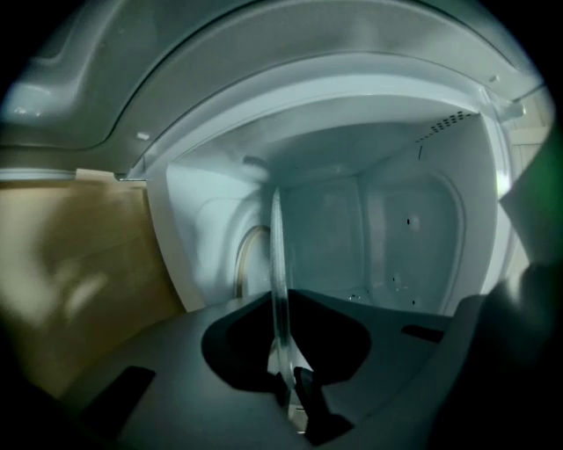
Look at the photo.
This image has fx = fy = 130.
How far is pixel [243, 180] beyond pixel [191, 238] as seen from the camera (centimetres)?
6.2 cm
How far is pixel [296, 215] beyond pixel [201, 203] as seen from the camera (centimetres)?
18.1 cm
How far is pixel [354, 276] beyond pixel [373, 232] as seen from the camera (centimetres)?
4.5 cm
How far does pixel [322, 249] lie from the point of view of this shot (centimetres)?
27.9 cm
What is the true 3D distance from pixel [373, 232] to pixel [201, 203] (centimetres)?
28.1 cm
